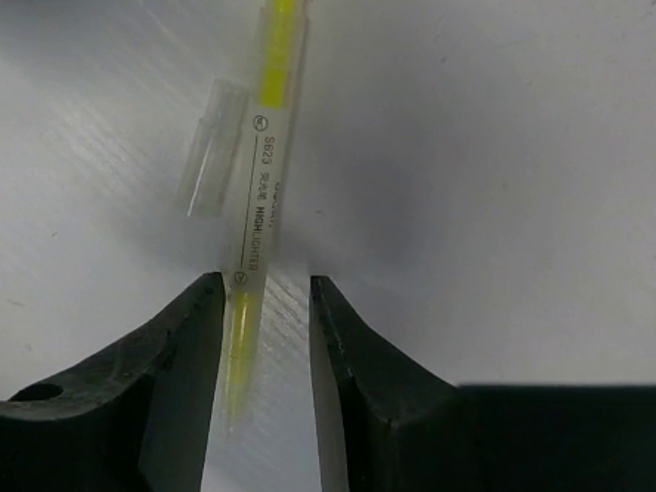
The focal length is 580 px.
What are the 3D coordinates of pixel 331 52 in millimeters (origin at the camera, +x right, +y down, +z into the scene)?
(1, -44, 130)

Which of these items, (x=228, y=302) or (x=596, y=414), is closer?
(x=596, y=414)

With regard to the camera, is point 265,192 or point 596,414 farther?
point 265,192

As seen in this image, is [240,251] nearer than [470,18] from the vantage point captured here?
No

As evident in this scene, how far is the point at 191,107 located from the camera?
134 millimetres

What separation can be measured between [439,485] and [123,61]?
4.77 inches

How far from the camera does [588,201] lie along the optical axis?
0.495ft

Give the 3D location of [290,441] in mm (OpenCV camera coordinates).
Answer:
(-12, 60, 181)

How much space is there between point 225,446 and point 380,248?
0.265 ft

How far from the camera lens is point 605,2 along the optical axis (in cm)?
13.0

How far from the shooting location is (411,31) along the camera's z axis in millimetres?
130

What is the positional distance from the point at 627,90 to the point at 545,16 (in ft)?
0.090

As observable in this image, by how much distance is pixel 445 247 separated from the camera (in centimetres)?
15.4

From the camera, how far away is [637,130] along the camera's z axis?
14.3cm

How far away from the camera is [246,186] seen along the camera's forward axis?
0.470 feet

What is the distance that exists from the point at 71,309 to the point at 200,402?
6.6 centimetres

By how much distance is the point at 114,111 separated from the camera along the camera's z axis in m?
0.133

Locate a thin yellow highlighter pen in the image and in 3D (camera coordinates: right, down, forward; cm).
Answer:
(271, 145), at (-1.4, -2.4, 13.9)
